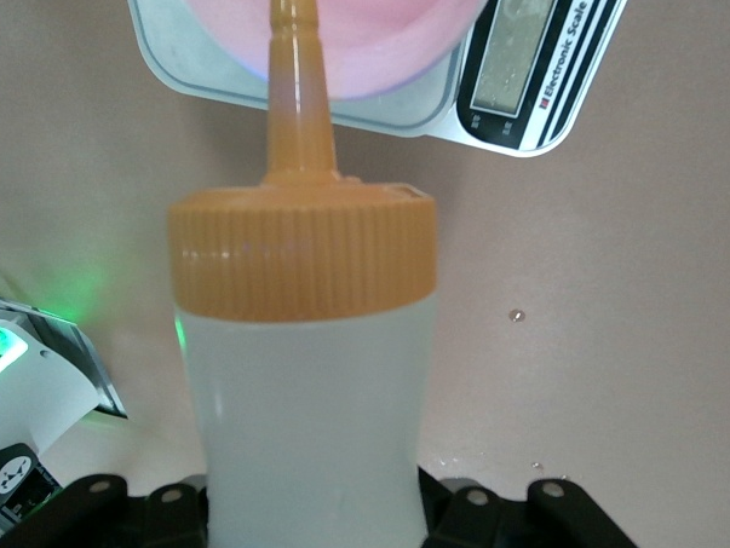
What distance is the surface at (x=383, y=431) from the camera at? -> 8.9 centimetres from the camera.
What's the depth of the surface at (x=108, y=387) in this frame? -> Somewhere near 56.1 centimetres.
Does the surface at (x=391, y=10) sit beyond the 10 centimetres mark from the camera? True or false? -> true
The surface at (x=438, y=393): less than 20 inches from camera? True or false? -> true
